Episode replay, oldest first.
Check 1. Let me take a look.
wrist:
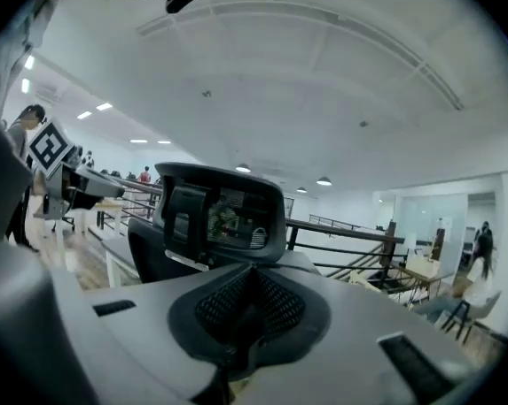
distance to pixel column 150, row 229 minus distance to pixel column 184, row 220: 69 mm
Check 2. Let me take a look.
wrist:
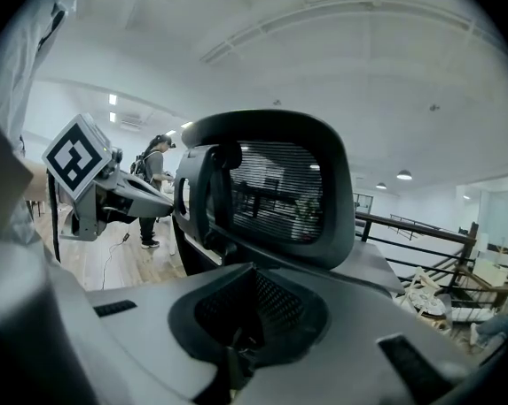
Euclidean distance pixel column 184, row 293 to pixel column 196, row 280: 13 mm
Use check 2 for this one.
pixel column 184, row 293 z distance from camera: 60 mm
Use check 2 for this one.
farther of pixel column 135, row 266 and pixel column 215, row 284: pixel column 135, row 266
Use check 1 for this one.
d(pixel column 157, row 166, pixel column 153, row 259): 241 mm
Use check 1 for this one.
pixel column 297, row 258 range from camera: 910 mm
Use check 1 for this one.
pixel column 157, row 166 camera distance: 257 mm
